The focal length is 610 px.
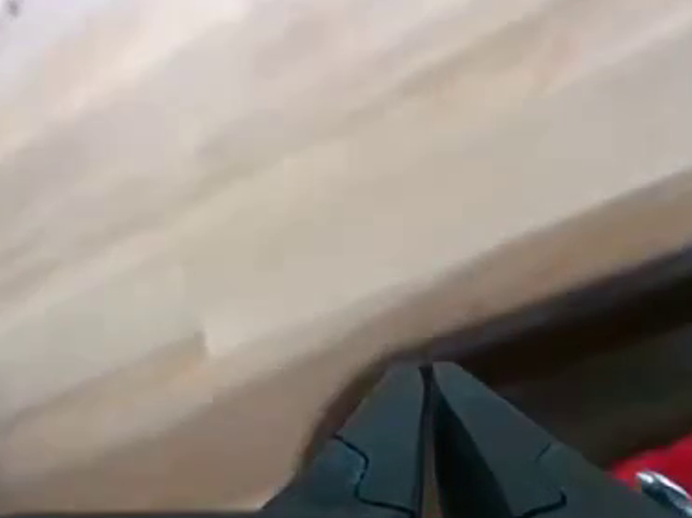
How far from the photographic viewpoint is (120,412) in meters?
0.250

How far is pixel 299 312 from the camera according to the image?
0.736 feet

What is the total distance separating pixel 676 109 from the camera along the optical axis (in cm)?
18.4

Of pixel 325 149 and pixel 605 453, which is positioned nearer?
pixel 605 453

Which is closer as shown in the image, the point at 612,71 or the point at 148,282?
the point at 612,71

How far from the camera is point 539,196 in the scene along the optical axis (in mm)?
197

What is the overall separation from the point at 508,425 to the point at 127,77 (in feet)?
0.804

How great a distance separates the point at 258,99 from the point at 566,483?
208 millimetres

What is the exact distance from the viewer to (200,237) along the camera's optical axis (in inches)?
9.64

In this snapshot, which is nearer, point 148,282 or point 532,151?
point 532,151

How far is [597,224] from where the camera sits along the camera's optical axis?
0.619ft

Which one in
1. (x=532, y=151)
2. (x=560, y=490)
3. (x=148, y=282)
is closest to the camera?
(x=560, y=490)

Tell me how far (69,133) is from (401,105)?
0.154 meters

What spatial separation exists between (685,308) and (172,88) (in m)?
0.210

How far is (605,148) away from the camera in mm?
191

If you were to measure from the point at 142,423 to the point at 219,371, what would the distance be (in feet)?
0.138

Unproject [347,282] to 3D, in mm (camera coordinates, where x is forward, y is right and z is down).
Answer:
(219, 1, 9)

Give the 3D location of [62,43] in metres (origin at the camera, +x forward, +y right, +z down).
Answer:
(0.286, -0.129, -0.098)

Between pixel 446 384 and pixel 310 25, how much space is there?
0.603 feet

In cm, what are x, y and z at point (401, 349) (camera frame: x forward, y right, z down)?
(20.8, 1.9, 3.1)

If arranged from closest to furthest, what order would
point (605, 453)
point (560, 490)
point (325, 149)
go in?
point (560, 490), point (605, 453), point (325, 149)

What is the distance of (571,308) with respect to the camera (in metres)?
0.177

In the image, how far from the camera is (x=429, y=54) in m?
0.217
